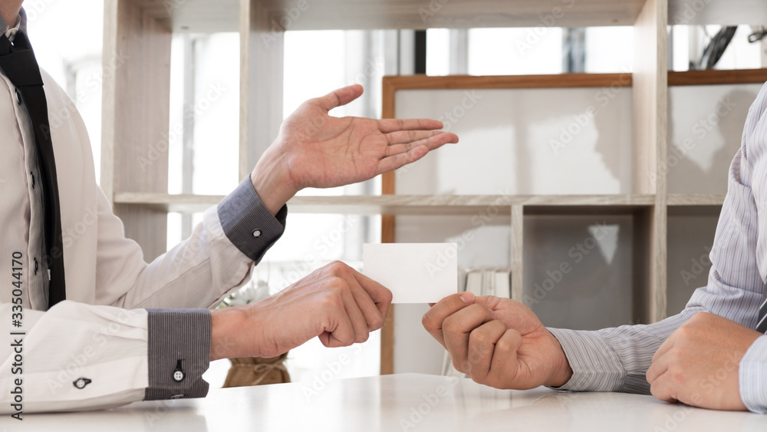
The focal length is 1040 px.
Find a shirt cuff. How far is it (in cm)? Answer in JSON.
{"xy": [178, 353], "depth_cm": 105.3}
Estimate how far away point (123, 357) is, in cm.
104.5
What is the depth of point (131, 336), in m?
1.05
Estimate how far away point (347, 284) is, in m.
1.11
